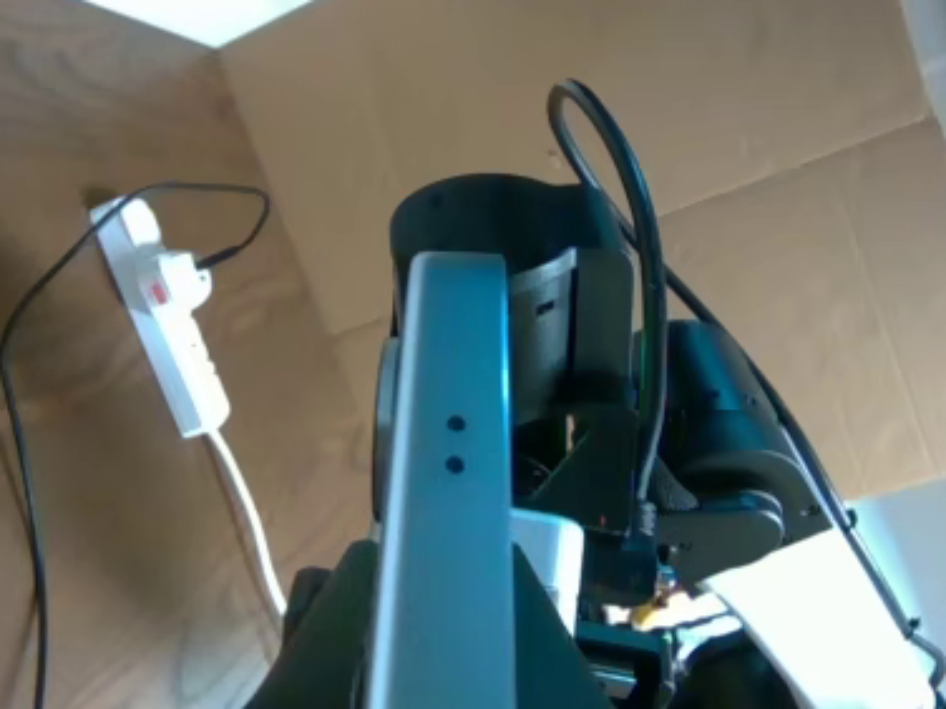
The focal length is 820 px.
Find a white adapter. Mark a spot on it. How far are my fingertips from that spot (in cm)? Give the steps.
Where the fingertips would meet: pixel (415, 590), depth ≈ 9.5 cm
White adapter: pixel (162, 287), depth ≈ 65.7 cm
Ahead = object depth - fingertip depth = 65.7 - 9.5 = 56.2 cm
Right of the fingertips ≈ -20.9 cm
Down from the fingertips ≈ -4.4 cm
Total distance = sqrt(ahead^2 + right^2 + down^2) = sqrt(56.2^2 + (-20.9)^2 + (-4.4)^2) = 60.1 cm
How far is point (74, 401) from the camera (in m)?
0.572
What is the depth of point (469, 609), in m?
0.073
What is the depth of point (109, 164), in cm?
73.1
